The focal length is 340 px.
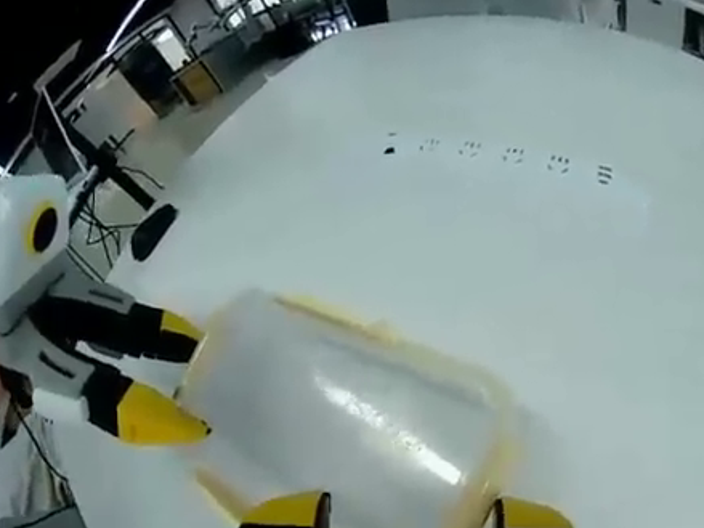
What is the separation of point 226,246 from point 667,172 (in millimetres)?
467

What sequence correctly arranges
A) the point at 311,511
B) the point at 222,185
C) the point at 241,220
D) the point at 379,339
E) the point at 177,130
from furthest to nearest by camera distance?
the point at 177,130 → the point at 222,185 → the point at 241,220 → the point at 379,339 → the point at 311,511

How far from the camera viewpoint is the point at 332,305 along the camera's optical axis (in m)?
0.259

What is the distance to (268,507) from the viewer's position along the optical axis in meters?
0.080

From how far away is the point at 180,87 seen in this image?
3908 mm

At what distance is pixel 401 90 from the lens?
43.0 centimetres

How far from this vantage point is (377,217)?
294mm

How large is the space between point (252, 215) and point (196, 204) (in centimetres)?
16.3

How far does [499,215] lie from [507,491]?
0.651ft

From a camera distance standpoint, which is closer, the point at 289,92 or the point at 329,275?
the point at 329,275

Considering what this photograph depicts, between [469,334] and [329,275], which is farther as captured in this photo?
[329,275]

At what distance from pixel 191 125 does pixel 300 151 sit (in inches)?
159.04

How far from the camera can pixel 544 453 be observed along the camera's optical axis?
0.142m

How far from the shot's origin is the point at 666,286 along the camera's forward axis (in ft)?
0.522

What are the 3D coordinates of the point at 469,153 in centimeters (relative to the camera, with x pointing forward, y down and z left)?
(30.2, -11.1, -10.8)

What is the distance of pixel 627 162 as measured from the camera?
22.9cm

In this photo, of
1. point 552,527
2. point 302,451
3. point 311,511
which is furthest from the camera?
point 302,451

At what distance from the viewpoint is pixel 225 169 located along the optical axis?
0.502m

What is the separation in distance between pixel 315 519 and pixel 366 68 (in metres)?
0.631

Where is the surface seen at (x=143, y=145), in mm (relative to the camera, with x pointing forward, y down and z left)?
(4003, -1849, 3022)

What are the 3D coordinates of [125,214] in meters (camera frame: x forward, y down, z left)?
(1.933, -0.420, 1.554)

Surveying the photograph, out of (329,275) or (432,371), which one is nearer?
(432,371)

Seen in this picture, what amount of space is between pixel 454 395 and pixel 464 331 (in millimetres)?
44
